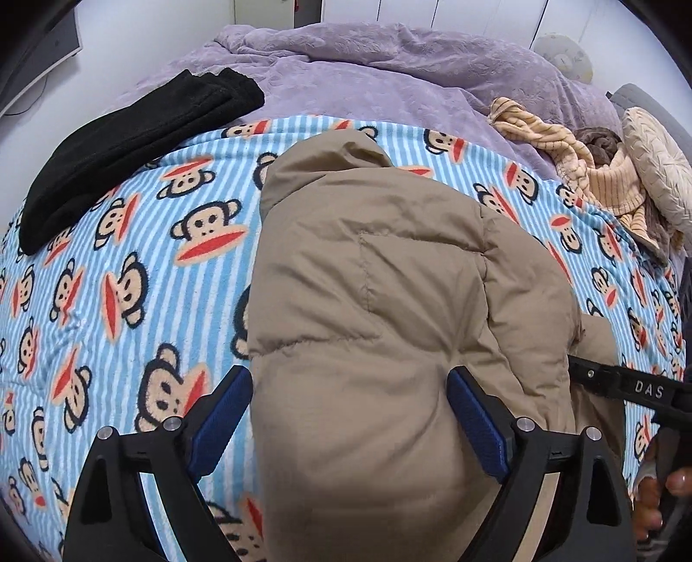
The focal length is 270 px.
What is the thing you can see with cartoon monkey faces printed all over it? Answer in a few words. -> A blue and white striped blanket
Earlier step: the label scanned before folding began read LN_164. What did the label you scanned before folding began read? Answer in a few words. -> LN_164
What's the camera depth reading for the tan puffer jacket at pixel (389, 302)? -> 10.6 cm
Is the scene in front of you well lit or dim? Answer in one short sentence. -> The scene is well lit.
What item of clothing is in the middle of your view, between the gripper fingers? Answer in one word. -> Jacket
